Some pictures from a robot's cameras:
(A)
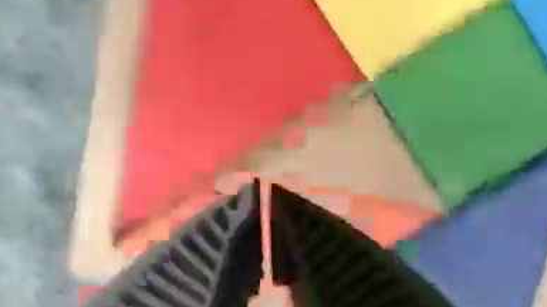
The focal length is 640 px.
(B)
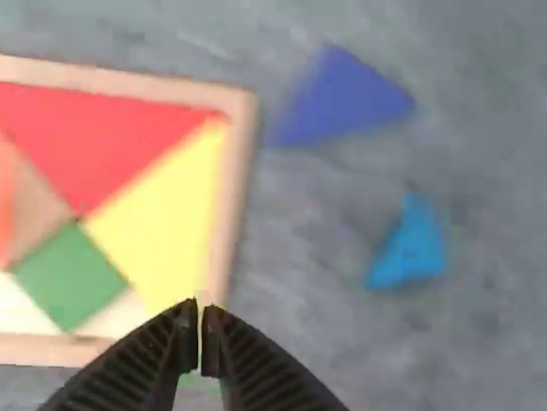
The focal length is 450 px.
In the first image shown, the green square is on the right.
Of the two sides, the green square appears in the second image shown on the left.
